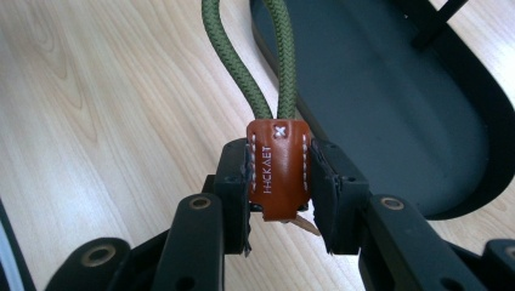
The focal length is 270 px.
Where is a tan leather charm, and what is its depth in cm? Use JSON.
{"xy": [277, 136], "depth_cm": 9.6}
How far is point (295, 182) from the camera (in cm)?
9.6
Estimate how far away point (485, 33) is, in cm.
26.8
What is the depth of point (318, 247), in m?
0.228
